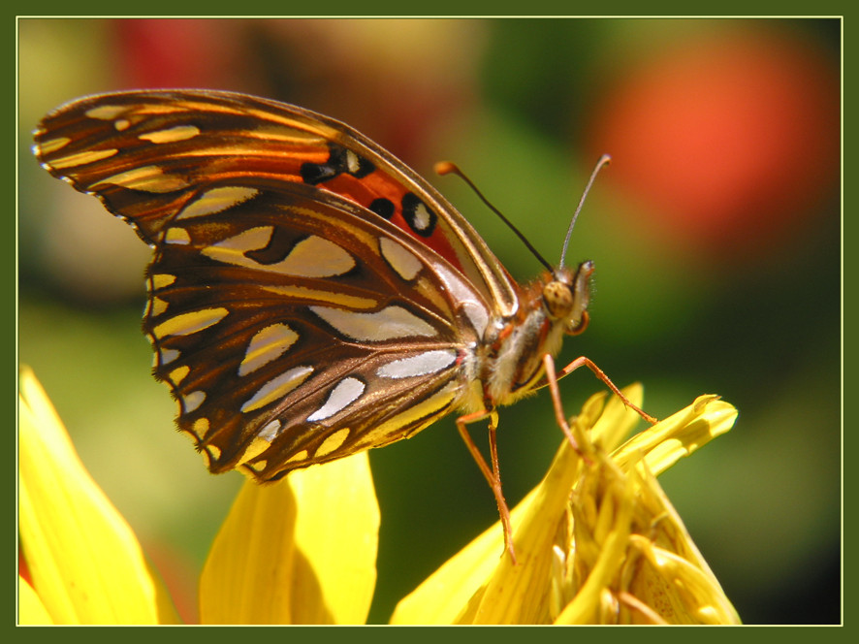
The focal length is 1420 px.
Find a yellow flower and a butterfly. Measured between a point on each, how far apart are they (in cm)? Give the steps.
Yellow flower: pixel (338, 521), depth ≈ 11.8 cm
Butterfly: pixel (310, 279), depth ≈ 11.8 cm
Gap in the image plane ≈ 2.0 cm
Depth gap = 11.8 - 11.8 = 0.0 cm
Distance = √(gap in the image plane² + depth gap²) = √(2.0² + 0.0²) = 2.0 cm
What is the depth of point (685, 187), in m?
0.134
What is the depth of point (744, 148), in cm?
13.2
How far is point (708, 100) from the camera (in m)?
0.133
